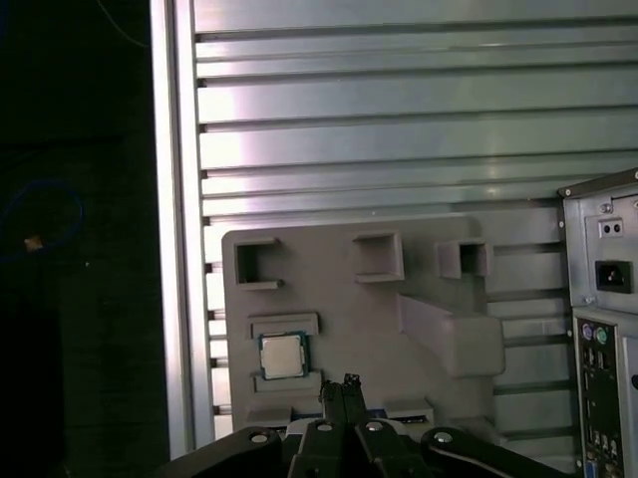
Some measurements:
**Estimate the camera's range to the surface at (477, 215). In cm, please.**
Looks like 34.0 centimeters.

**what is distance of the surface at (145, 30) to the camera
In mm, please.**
It's about 1202 millimeters away.

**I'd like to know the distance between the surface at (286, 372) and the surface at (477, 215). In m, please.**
Best guess: 0.208 meters.

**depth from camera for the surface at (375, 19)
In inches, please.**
Roughly 13.5 inches from the viewpoint.

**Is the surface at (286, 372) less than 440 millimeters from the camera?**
Yes.

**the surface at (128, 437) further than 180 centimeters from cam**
No.

